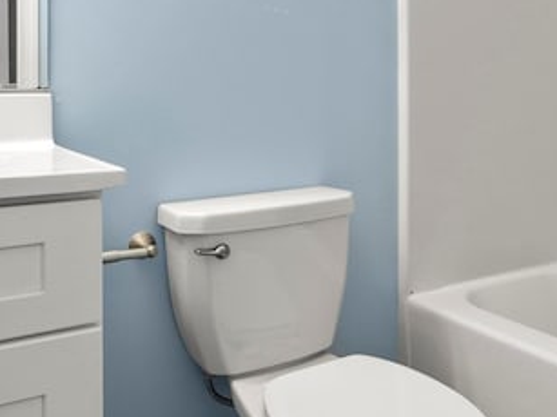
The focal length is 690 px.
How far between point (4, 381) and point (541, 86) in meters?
1.67

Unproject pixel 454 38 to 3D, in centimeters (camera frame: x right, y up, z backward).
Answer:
(48, 46, -182)

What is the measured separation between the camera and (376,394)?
124 centimetres

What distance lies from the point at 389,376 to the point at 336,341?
0.47 meters

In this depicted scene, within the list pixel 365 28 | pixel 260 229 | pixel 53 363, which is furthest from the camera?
pixel 365 28

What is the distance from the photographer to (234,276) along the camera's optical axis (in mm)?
1404

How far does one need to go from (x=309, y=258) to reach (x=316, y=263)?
2 centimetres

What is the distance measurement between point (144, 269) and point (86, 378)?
1.82 ft

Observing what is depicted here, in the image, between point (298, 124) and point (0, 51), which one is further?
point (298, 124)

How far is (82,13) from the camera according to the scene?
1.39 meters

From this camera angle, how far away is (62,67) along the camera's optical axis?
1381 mm

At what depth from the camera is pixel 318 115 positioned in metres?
1.68

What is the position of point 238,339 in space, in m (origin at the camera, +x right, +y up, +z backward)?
(-0.08, -0.27, -1.43)

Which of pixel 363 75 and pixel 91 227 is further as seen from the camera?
pixel 363 75

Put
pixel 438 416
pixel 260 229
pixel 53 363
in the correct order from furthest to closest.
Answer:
pixel 260 229, pixel 438 416, pixel 53 363

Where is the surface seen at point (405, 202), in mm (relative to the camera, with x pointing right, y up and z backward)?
(339, 17, -1808)

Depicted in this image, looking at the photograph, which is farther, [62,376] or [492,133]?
[492,133]

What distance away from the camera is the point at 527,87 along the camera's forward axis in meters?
1.96

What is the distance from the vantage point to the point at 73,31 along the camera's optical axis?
1.38 metres

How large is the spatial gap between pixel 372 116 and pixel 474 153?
1.11 feet

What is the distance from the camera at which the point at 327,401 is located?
1216mm

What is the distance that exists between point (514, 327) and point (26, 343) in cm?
106

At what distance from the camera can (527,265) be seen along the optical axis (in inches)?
79.0
